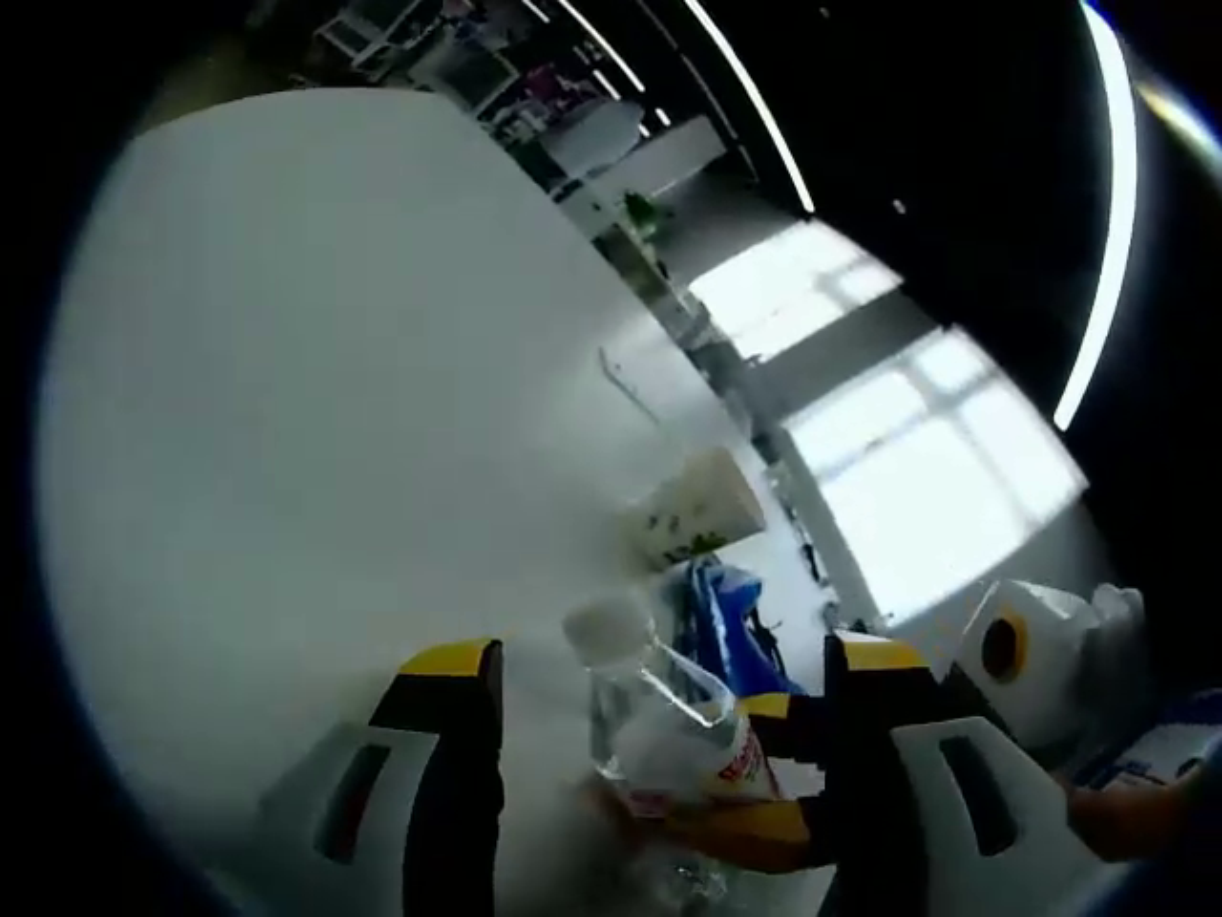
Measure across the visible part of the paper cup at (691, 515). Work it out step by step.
Real span ≈ 5.2 cm
Edges: (673, 478), (708, 550)
Span in pixels = √((708 - 673)² + (550 - 478)²) = 80 px
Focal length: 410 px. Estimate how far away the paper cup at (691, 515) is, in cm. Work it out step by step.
Distance = focal length · real span / span in pixels = 410 · 5.2 / 80 = 26.6 cm
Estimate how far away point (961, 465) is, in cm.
211.1
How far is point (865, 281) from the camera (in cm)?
310.0
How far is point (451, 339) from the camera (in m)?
0.20
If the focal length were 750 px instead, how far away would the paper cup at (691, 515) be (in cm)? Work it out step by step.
Distance = focal length · real span / span in pixels = 750 · 5.2 / 80 = 48.8 cm
